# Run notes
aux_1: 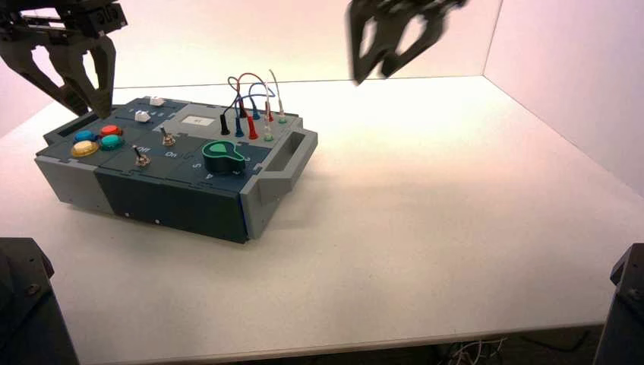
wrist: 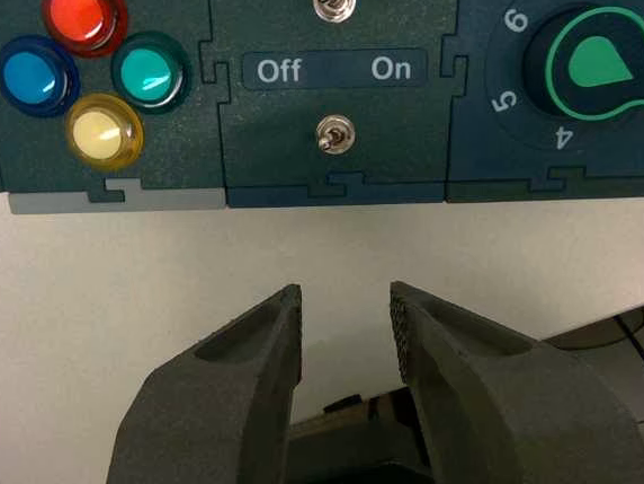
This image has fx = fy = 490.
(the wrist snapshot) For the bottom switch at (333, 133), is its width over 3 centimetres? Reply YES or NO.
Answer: NO
